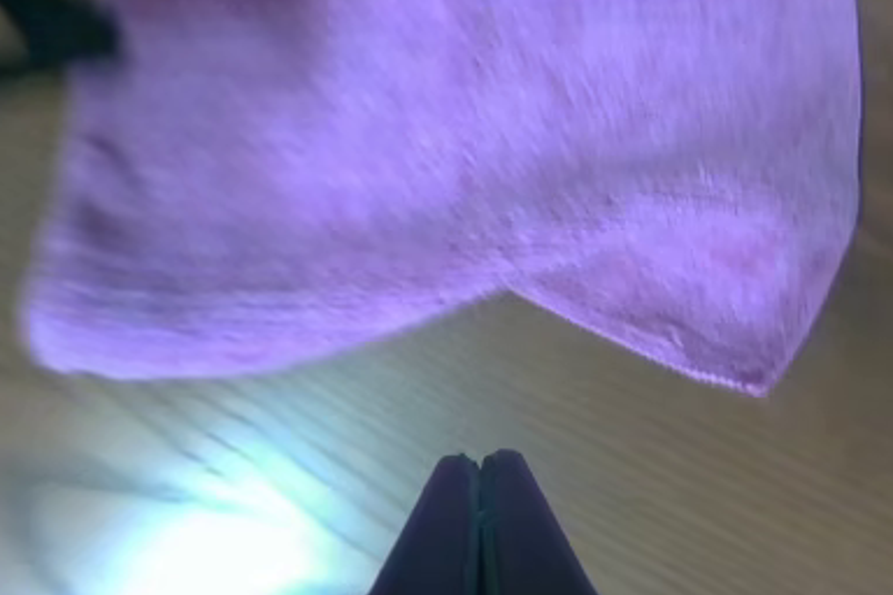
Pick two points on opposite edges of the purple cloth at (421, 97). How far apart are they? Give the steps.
True size: about 30.2 cm
Endpoints: (78, 90), (859, 108)
Apparent size = sqrt((859 - 78)^2 + (108 - 90)^2) = 781 px
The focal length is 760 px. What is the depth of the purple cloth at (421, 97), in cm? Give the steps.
Distance from the camera = focal length * true size / apparent size = 760 * 30.2 / 781 = 29.4 cm
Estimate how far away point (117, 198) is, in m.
0.297
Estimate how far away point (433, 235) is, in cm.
28.1
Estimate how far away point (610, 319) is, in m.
0.269
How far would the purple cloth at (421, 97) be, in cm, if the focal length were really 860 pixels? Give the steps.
Distance from the camera = focal length * true size / apparent size = 860 * 30.2 / 781 = 33.3 cm
